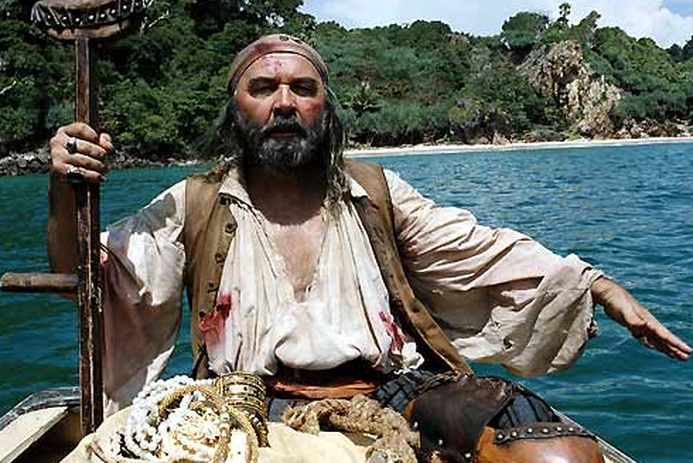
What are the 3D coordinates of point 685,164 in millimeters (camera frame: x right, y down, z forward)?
(14270, -2798, 34627)

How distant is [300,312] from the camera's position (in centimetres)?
266

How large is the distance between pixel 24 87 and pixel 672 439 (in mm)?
44081

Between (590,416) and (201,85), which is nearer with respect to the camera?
(590,416)

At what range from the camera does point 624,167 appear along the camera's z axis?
112 ft

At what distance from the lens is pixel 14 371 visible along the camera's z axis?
7957 millimetres

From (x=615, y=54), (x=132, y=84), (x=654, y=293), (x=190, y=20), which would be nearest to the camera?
(x=654, y=293)

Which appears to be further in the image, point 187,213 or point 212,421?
point 187,213

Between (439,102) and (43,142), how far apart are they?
30.9m

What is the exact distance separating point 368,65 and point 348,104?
7004mm

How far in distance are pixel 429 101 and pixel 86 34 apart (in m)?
64.0

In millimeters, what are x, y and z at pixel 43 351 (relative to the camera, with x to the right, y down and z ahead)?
(-3231, 1280, 8639)

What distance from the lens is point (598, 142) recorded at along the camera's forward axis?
2468 inches

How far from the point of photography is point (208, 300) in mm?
2745

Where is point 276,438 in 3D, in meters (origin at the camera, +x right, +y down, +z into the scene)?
(-0.20, 0.59, 2.33)

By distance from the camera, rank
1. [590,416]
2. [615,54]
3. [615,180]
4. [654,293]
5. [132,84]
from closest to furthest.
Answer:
[590,416] → [654,293] → [615,180] → [132,84] → [615,54]

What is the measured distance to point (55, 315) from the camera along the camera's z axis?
10.2 meters

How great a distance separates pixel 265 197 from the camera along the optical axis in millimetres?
2995

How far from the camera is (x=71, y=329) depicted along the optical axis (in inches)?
377

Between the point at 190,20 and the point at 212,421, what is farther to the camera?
the point at 190,20

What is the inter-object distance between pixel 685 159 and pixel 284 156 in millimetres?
39727

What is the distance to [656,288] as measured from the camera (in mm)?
10203

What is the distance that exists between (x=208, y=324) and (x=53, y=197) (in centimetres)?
65
